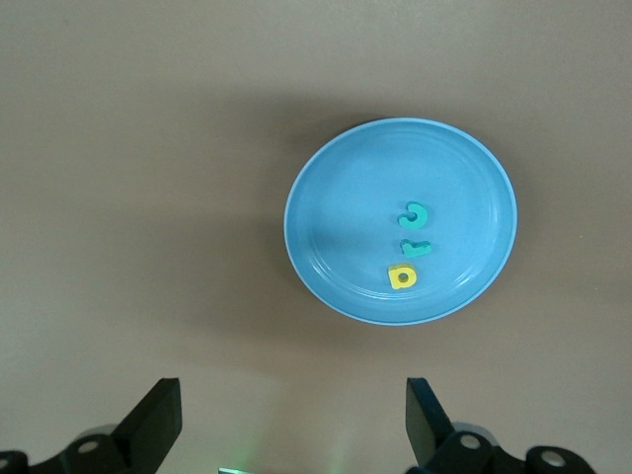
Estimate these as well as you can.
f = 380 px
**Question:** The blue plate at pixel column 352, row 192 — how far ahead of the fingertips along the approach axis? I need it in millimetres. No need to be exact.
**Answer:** About 183 millimetres.

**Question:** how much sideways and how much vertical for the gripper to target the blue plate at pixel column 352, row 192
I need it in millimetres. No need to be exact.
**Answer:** Right 39 millimetres / up 90 millimetres.

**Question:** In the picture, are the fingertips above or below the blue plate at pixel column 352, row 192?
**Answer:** Below.

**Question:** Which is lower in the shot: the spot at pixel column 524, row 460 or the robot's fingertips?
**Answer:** The spot at pixel column 524, row 460.

